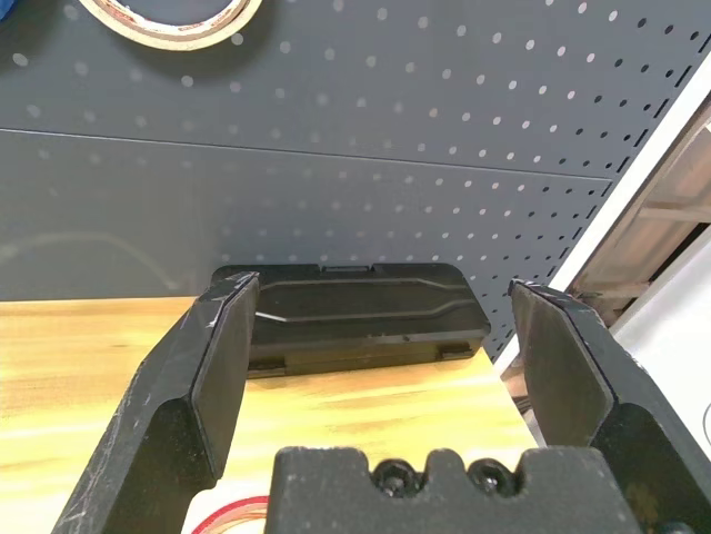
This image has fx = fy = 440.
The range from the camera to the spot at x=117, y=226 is 28.2 cm.
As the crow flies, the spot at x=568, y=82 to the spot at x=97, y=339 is 36.5 cm.
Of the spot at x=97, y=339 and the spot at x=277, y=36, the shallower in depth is the spot at x=277, y=36.
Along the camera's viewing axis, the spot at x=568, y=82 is 29.7 cm out.
